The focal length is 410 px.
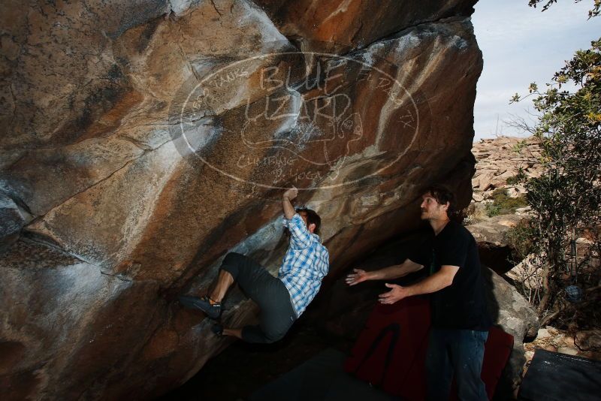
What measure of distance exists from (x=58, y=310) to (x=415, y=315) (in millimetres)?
2748

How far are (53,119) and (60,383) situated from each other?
1744 millimetres

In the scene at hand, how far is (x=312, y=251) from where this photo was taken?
10.2ft

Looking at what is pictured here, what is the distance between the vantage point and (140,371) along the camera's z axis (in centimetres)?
321

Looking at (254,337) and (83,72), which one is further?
(254,337)

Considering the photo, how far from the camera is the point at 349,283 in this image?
3.32 metres

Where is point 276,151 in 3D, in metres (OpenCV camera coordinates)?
(-0.17, -0.35, 2.92)

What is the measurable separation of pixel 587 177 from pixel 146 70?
5246 millimetres

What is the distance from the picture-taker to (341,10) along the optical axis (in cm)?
269

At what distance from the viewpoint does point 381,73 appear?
9.96 feet

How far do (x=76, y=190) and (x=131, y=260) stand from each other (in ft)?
1.92

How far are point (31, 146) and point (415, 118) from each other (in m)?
2.77

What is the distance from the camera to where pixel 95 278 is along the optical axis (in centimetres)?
256

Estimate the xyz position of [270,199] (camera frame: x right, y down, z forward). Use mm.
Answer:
(-235, -9, 3146)

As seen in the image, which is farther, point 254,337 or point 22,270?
point 254,337

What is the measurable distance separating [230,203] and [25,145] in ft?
4.11

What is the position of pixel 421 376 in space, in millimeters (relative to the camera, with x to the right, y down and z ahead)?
(988, 1444, 3346)

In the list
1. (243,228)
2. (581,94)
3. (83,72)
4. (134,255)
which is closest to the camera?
(83,72)

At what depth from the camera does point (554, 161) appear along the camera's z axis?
16.7 feet

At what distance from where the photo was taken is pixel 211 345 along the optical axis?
3.66 metres

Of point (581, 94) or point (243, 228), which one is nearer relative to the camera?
point (243, 228)

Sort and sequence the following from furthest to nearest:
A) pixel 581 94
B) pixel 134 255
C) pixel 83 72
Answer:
pixel 581 94
pixel 134 255
pixel 83 72

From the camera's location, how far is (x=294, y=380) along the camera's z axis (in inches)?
147
